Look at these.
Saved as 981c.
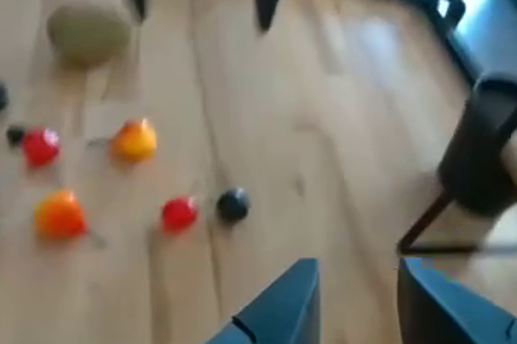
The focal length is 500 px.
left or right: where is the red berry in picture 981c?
left
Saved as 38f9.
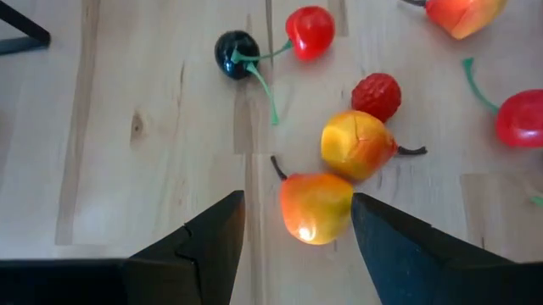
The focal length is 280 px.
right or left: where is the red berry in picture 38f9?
right
